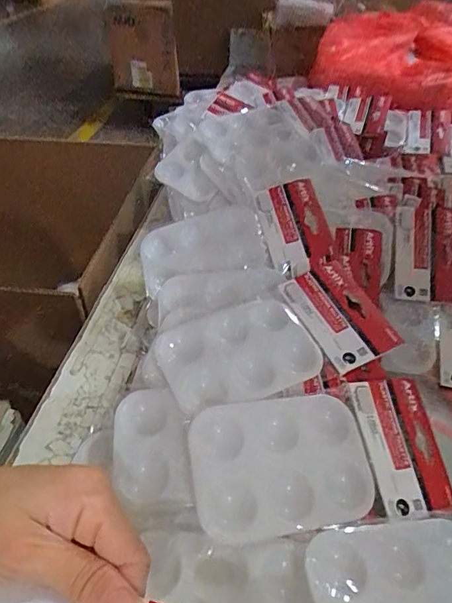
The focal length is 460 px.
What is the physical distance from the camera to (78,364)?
1.431 feet

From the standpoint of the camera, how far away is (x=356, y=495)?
312mm

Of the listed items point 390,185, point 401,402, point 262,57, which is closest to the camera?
point 401,402

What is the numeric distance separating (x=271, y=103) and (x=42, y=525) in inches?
23.88

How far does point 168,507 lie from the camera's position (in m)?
0.298

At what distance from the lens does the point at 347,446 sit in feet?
1.068

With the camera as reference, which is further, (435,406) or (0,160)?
(0,160)

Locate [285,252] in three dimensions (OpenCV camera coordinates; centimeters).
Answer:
(5.8, -4.8, 44.8)

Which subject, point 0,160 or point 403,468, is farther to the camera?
point 0,160

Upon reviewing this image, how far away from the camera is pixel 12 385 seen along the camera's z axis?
63.9cm

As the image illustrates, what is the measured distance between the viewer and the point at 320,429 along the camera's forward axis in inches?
12.94

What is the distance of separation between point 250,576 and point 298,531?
0.040 meters

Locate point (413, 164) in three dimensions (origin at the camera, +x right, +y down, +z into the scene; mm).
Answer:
(231, -168, 561)

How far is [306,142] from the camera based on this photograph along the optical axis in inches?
23.20

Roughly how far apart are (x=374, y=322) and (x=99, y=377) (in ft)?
0.828

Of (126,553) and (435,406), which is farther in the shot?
(435,406)

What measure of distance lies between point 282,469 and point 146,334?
0.688 feet

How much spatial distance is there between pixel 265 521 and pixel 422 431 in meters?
0.148

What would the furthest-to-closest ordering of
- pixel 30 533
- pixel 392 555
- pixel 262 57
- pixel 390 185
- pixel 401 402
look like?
1. pixel 262 57
2. pixel 390 185
3. pixel 401 402
4. pixel 392 555
5. pixel 30 533

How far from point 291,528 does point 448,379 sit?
20.5 cm

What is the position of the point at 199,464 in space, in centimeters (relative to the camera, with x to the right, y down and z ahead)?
(-1.8, 10.9, 30.6)

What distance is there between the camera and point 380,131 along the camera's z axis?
2.210 ft

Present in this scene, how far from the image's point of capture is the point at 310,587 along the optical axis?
0.878 feet
